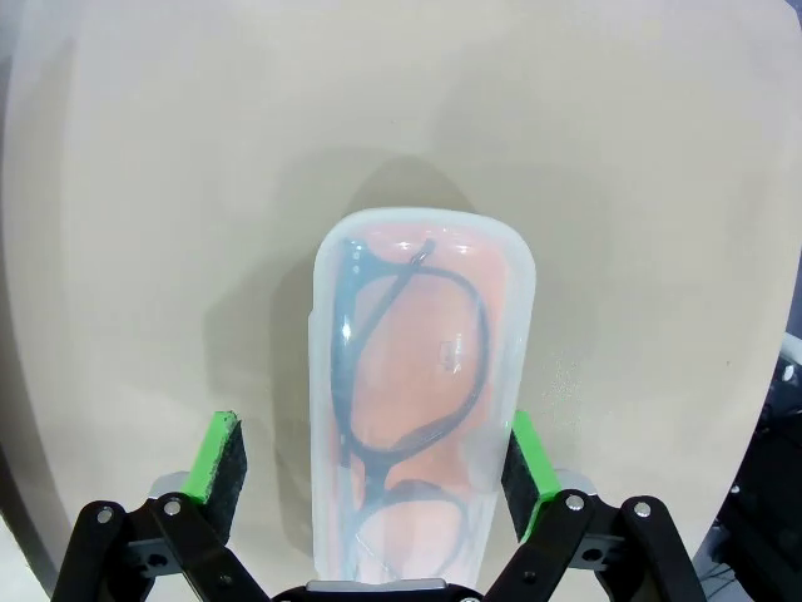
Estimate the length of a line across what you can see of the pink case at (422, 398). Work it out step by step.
True span ≈ 6.2 cm
Endpoints: (309, 387), (515, 408)
Apparent span = √((515 - 309)² + (408 - 387)²) = 207 px
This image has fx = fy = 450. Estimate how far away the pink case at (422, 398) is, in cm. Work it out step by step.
Depth = focal length · true span / apparent span = 450 · 6.2 / 207 = 13.5 cm
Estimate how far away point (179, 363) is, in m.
0.148
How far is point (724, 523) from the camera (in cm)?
108.2
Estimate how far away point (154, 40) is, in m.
0.116
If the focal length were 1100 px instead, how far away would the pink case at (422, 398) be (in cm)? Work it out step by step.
Depth = focal length · true span / apparent span = 1100 · 6.2 / 207 = 32.9 cm
